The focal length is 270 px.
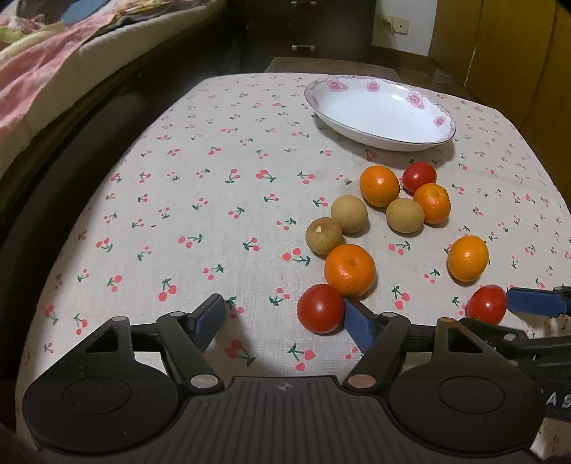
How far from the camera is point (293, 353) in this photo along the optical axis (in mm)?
151

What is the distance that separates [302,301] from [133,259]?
13.6 centimetres

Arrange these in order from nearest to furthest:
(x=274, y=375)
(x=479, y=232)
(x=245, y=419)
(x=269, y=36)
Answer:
(x=245, y=419), (x=274, y=375), (x=479, y=232), (x=269, y=36)

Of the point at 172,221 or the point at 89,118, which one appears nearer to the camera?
the point at 172,221

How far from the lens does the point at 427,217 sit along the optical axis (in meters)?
0.199

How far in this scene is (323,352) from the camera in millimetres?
151

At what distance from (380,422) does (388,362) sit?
0.025 meters

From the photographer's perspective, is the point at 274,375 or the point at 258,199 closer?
the point at 274,375

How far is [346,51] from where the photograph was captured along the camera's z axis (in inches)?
34.25

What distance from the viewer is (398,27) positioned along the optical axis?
1004mm

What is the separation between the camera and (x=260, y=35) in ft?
2.715

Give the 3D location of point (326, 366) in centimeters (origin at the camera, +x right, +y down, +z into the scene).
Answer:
(2.5, 7.5, 14.6)

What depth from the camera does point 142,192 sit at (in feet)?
0.753

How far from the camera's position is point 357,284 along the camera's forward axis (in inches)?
6.18

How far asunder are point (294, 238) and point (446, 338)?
140mm

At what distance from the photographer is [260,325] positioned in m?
0.161

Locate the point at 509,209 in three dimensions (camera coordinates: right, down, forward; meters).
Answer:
(0.249, -0.035, 0.217)

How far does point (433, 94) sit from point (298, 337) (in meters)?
0.450

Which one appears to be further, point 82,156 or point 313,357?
point 82,156

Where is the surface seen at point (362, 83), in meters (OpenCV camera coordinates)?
(0.113, -0.229, 0.328)

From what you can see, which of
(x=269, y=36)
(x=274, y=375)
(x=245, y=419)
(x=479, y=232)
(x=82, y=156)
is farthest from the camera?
(x=269, y=36)

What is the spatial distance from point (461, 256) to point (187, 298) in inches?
7.69

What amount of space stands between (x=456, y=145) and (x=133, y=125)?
1.516 ft
